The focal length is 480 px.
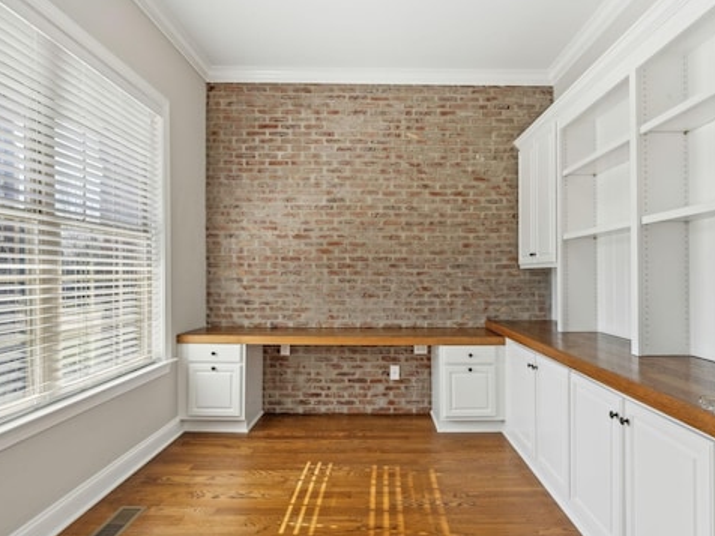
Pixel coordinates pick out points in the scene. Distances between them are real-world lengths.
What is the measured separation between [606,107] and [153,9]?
9.63 ft

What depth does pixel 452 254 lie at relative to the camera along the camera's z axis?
4188 millimetres

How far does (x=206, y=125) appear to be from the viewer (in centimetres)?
432

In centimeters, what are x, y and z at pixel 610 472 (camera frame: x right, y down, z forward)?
(103, 83, 189)

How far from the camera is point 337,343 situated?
143 inches

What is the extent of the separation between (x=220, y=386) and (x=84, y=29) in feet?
7.91

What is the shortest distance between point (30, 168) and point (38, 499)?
1.48m

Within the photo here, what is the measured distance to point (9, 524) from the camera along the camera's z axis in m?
2.08

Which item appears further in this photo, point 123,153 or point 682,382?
point 123,153

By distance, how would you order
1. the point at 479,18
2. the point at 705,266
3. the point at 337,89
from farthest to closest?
the point at 337,89 → the point at 479,18 → the point at 705,266

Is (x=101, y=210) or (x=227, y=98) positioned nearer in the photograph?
(x=101, y=210)

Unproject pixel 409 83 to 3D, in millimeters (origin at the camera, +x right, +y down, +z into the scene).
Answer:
(456, -1589, 4200)

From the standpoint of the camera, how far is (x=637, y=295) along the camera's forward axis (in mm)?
2214

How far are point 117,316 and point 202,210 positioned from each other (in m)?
1.44

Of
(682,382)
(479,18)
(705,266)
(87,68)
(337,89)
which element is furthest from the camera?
(337,89)

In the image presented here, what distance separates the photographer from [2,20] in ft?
6.92

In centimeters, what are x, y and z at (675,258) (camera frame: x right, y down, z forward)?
(155, -4, 227)

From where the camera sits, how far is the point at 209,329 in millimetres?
4086

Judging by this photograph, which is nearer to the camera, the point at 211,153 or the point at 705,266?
the point at 705,266

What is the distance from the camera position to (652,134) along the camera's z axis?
2.29m

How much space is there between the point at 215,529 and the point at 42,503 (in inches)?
30.3

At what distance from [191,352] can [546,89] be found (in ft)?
12.1

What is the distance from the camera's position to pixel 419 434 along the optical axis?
368 centimetres
